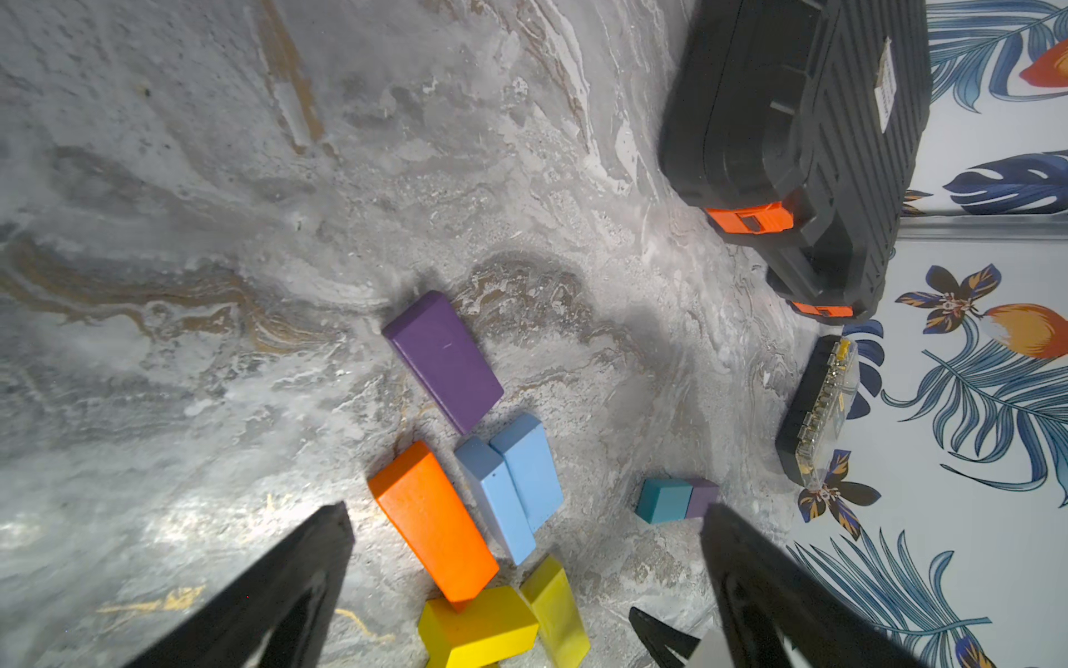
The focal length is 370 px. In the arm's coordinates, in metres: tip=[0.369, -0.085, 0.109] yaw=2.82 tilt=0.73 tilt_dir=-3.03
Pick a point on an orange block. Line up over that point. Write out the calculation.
Orange block: pixel (413, 490)
Going straight down, the gripper lands at: (392, 404)
Gap right in the picture ≈ 0.003 m
Gap up in the picture ≈ -0.034 m
Picture right, in the arm's axes = (cos(yaw), sin(yaw)) = (cos(2.82), sin(2.82)) = (-0.949, 0.316)
Picture up, in the arm's axes = (-sin(yaw), cos(yaw)) = (-0.316, -0.949)
Move = gap right × picture right + gap up × picture up = 0.003 × (-0.949, 0.316) + (-0.034) × (-0.316, -0.949) = (0.008, 0.033) m
Goal = tip + move = (0.369, -0.085) + (0.008, 0.033) = (0.377, -0.052) m
Length of the move = √(0.008² + 0.033²) = 0.034 m
Lined up before the move (within 0.02 m)? 0.034 ≥ 0.02, so no
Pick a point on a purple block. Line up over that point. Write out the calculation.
Purple block: pixel (428, 337)
Going straight down, the gripper lands at: (392, 404)
Gap right in the picture ≈ 0.012 m
Gap up in the picture ≈ 0.030 m
Picture right, in the arm's axes = (cos(yaw), sin(yaw)) = (cos(2.82), sin(2.82)) = (-0.949, 0.316)
Picture up, in the arm's axes = (-sin(yaw), cos(yaw)) = (-0.316, -0.949)
Move = gap right × picture right + gap up × picture up = 0.012 × (-0.949, 0.316) + 0.030 × (-0.316, -0.949) = (-0.021, -0.025) m
Goal = tip + move = (0.369, -0.085) + (-0.021, -0.025) = (0.348, -0.110) m
Length of the move = √((-0.021)² + (-0.025)²) = 0.033 m
Lined up before the move (within 0.02 m)? 0.033 ≥ 0.02, so no
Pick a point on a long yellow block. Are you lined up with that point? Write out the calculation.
Long yellow block: pixel (469, 638)
Going straight down, the gripper lands at: (392, 404)
Gap right in the picture ≈ 0.022 m
Gap up in the picture ≈ -0.113 m
Picture right, in the arm's axes = (cos(yaw), sin(yaw)) = (cos(2.82), sin(2.82)) = (-0.949, 0.316)
Picture up, in the arm's axes = (-sin(yaw), cos(yaw)) = (-0.316, -0.949)
Move = gap right × picture right + gap up × picture up = 0.022 × (-0.949, 0.316) + (-0.113) × (-0.316, -0.949) = (0.015, 0.114) m
Goal = tip + move = (0.369, -0.085) + (0.015, 0.114) = (0.384, 0.029) m
Length of the move = √(0.015² + 0.114²) = 0.115 m
Lined up (within 0.02 m)? 0.115 ≥ 0.02, so no
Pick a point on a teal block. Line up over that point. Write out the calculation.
Teal block: pixel (665, 495)
Going straight down, the gripper lands at: (392, 404)
Gap right in the picture ≈ 0.213 m
Gap up in the picture ≈ -0.126 m
Picture right, in the arm's axes = (cos(yaw), sin(yaw)) = (cos(2.82), sin(2.82)) = (-0.949, 0.316)
Picture up, in the arm's axes = (-sin(yaw), cos(yaw)) = (-0.316, -0.949)
Move = gap right × picture right + gap up × picture up = 0.213 × (-0.949, 0.316) + (-0.126) × (-0.316, -0.949) = (-0.162, 0.187) m
Goal = tip + move = (0.369, -0.085) + (-0.162, 0.187) = (0.207, 0.102) m
Length of the move = √((-0.162)² + 0.187²) = 0.247 m
Lined up before the move (within 0.02 m)? 0.247 ≥ 0.02, so no
